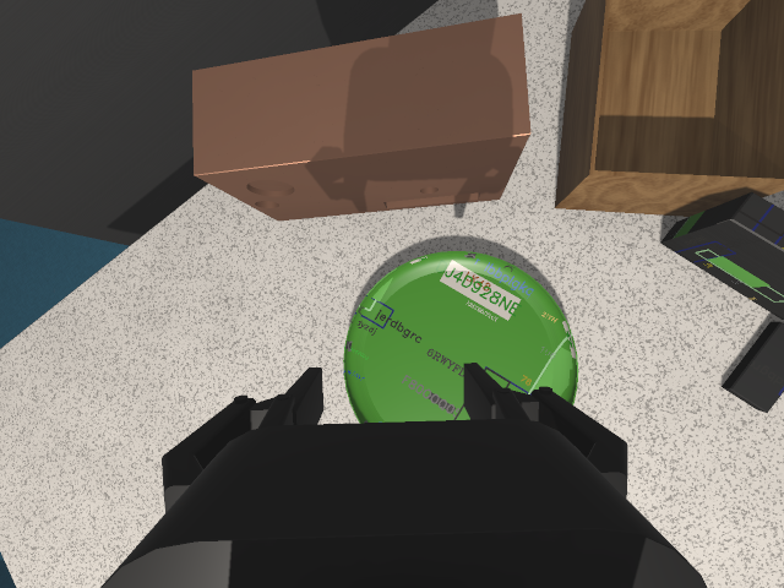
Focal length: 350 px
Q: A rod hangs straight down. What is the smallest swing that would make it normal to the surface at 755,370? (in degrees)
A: 1°.
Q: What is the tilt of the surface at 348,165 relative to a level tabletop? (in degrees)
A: 90°.
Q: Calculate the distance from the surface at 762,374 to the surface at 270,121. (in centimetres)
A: 37.7 cm.
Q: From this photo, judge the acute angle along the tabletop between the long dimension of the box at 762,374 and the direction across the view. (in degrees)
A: 55°.
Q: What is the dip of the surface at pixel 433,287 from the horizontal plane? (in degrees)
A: 0°.
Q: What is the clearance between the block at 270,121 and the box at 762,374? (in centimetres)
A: 21.5 cm.
